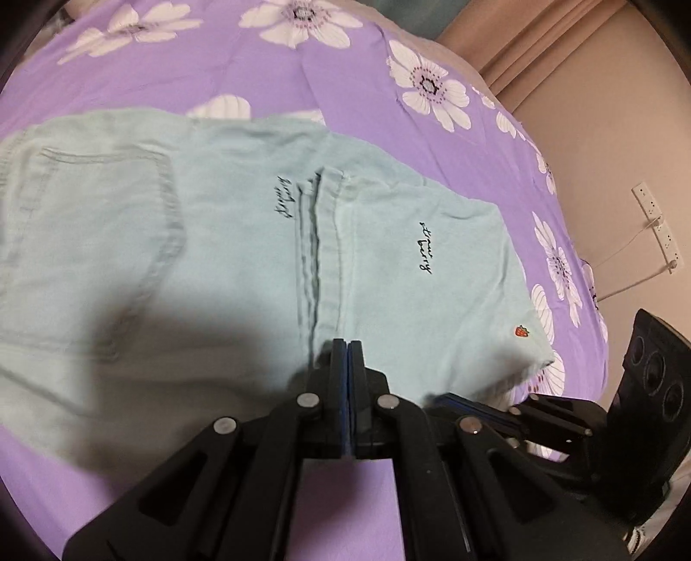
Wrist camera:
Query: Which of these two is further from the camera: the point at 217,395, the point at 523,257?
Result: The point at 523,257.
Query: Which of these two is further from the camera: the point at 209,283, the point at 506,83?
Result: The point at 506,83.
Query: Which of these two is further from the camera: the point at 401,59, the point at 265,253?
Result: The point at 401,59.
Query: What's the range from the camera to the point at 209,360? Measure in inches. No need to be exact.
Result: 3 inches.
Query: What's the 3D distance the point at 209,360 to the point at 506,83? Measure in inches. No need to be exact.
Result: 64 inches.
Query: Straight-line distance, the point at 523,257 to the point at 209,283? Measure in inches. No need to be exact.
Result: 13 inches.
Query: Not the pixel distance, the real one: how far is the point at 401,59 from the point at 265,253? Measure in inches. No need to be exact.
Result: 19 inches.
